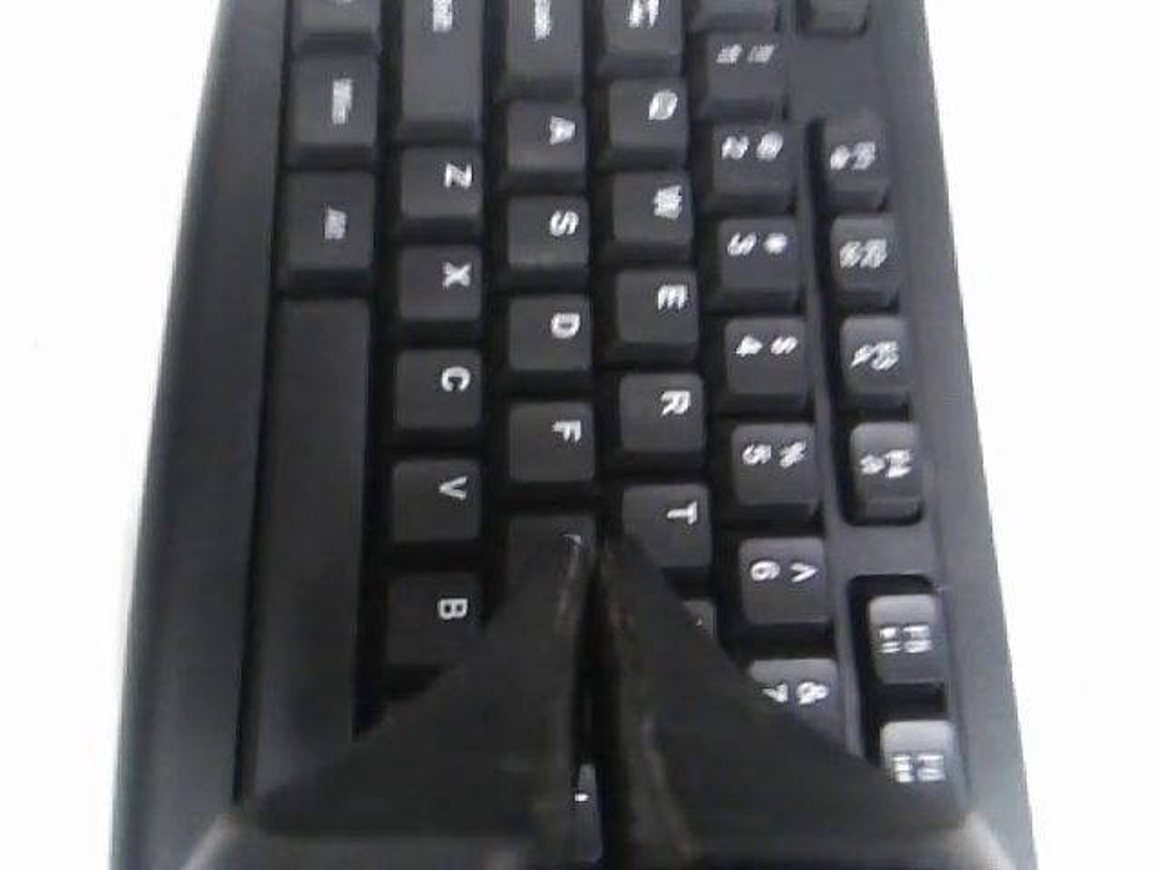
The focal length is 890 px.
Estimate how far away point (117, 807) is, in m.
0.144
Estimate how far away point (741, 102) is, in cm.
16.9
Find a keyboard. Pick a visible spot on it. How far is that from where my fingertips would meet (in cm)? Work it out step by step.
Where the fingertips would meet: at (591, 649), depth ≈ 12.0 cm
Keyboard: at (537, 270), depth ≈ 15.9 cm
Forward = object depth - fingertip depth = 15.9 - 12.0 = 3.9 cm
Right of the fingertips ≈ -0.9 cm
Down from the fingertips ≈ -5.6 cm
Straight-line distance = √(forward² + right² + down²) = √(3.9² + (-0.9)² + (-5.6)²) = 6.9 cm
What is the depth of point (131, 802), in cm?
14.1
